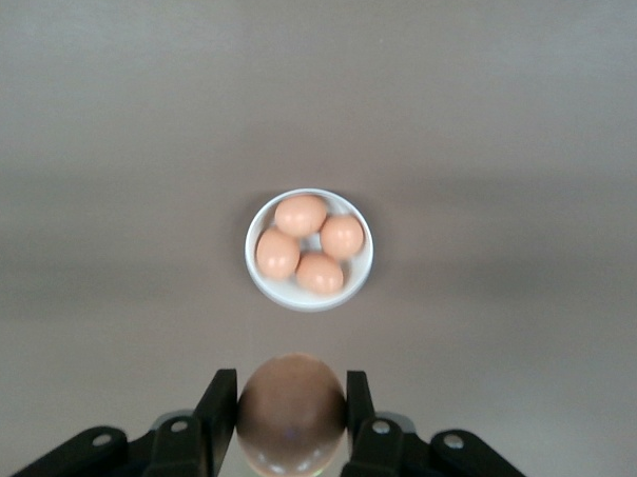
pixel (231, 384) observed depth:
14.8 cm
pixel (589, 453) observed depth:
53.0 cm
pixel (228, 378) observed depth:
14.8 cm
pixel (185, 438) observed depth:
11.0 cm
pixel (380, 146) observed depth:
39.6 cm
